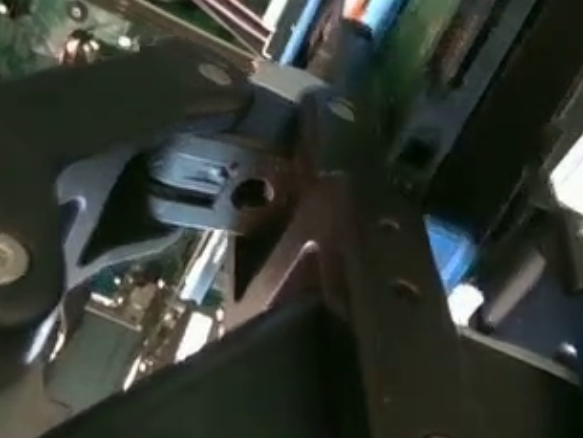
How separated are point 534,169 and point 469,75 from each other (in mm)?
20

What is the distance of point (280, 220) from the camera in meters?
0.114

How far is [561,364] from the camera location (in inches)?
3.85

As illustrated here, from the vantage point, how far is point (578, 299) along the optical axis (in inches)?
3.94

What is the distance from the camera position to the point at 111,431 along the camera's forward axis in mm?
66

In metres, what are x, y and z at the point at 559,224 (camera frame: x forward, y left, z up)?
(0.117, -0.042, -0.001)

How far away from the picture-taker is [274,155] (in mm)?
110

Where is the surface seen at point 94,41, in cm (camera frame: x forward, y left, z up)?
(41.9, 10.7, 9.8)

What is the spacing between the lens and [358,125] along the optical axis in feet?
0.371

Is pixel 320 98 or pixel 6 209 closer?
pixel 6 209

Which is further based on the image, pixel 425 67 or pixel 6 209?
pixel 425 67

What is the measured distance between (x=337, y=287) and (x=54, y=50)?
0.384m

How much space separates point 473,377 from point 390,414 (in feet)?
0.057

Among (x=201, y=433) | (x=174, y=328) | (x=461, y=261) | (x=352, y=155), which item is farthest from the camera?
(x=174, y=328)

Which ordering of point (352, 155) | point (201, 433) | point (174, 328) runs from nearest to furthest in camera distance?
1. point (201, 433)
2. point (352, 155)
3. point (174, 328)

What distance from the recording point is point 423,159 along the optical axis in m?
0.124

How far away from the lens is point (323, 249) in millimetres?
92

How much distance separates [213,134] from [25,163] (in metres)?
0.028

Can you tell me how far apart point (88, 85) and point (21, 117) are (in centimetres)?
1.2

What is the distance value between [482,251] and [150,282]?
400 millimetres

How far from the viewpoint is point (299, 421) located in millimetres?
73

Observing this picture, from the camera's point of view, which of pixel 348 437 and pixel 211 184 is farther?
pixel 211 184

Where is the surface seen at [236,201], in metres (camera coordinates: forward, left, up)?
(0.112, 0.008, 0.003)
